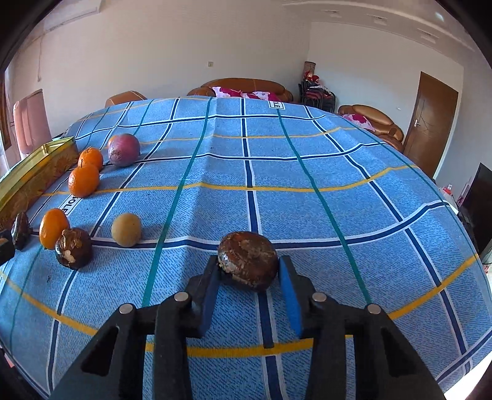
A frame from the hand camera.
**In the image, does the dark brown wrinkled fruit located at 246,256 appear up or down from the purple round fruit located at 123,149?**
down

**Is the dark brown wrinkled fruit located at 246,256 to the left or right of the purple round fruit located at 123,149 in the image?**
right

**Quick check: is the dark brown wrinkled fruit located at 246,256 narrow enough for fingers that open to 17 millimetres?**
no

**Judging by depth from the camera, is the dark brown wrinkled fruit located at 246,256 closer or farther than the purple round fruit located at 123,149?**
closer

